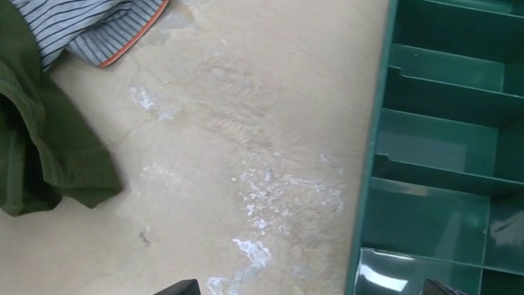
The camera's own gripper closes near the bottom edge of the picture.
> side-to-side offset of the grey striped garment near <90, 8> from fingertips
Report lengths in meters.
Just about 0.172 meters to the left.
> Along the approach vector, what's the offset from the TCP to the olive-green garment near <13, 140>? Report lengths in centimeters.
That'd be 14.6 centimeters.
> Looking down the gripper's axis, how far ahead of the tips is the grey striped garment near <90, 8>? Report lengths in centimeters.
Roughly 23.9 centimeters ahead of the tips.
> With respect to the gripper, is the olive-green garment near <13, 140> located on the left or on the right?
Left, I think.
